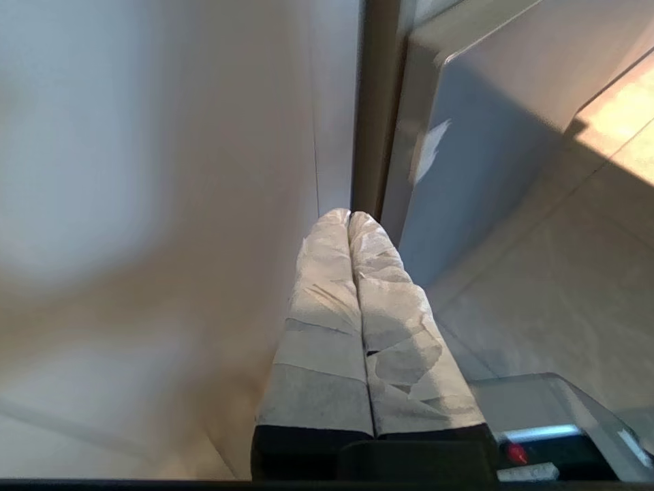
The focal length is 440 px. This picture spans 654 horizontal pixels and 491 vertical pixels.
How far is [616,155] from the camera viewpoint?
1403mm

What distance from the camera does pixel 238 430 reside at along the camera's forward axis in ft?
3.284

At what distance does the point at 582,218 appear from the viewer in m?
1.292

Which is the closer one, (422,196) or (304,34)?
(304,34)

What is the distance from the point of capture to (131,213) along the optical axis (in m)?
0.406

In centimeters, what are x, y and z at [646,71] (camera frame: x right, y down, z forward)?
(109.7, -59.6, 158.0)

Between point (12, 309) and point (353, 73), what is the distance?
418mm

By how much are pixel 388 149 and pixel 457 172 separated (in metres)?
0.146

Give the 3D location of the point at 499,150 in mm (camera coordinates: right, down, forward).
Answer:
(295, -164, 784)

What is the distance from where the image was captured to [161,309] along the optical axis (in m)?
0.551

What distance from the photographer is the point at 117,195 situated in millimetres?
380

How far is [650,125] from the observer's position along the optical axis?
1464mm

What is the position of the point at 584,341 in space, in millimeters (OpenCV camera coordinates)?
(627, 234, 1108)

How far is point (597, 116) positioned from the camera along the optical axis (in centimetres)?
148.0

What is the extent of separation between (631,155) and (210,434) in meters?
1.449

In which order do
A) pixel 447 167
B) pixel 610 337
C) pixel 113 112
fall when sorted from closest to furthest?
1. pixel 113 112
2. pixel 447 167
3. pixel 610 337

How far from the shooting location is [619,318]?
1.142m

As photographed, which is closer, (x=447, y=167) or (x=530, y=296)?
(x=447, y=167)

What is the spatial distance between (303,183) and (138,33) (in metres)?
0.304

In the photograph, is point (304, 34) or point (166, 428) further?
point (166, 428)

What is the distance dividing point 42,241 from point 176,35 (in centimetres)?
20.0

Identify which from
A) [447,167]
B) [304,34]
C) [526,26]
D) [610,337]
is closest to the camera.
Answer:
[304,34]

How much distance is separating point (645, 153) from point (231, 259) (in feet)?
4.630
